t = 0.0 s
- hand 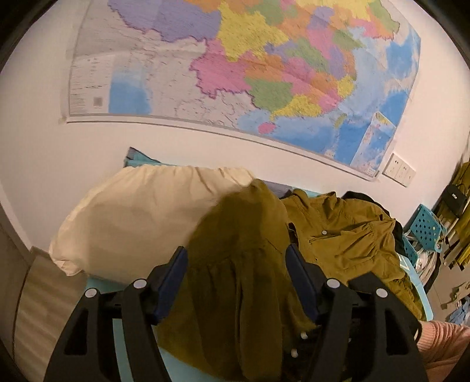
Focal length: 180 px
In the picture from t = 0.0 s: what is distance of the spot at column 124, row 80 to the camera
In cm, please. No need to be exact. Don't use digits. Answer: Twenty-six centimetres.
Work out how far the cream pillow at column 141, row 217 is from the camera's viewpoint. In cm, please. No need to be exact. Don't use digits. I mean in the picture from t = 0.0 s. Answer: Twenty-four centimetres.
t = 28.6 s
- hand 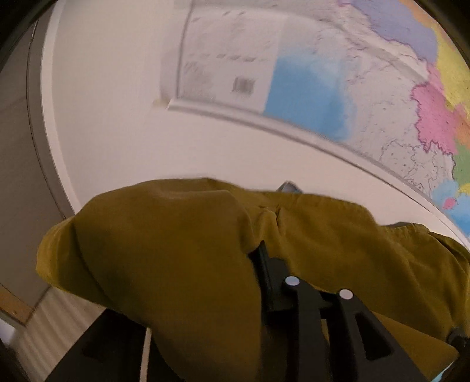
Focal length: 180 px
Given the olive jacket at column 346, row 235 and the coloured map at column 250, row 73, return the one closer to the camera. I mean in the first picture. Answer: The coloured map.
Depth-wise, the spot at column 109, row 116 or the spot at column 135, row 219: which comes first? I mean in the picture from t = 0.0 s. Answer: The spot at column 135, row 219.
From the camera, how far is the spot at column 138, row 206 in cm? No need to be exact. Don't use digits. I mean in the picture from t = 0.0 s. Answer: Twenty-six centimetres.
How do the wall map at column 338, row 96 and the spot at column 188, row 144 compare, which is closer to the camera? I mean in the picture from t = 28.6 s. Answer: The wall map at column 338, row 96.
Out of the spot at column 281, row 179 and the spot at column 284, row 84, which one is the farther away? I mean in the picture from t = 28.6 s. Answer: The spot at column 281, row 179.
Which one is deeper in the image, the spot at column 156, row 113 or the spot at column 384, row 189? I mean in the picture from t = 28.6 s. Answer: The spot at column 156, row 113.
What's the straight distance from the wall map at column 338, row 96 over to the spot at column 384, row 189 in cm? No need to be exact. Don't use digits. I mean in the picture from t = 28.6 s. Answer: Fourteen centimetres.
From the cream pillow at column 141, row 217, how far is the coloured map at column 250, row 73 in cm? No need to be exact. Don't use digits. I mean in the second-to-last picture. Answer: Thirty-three centimetres.
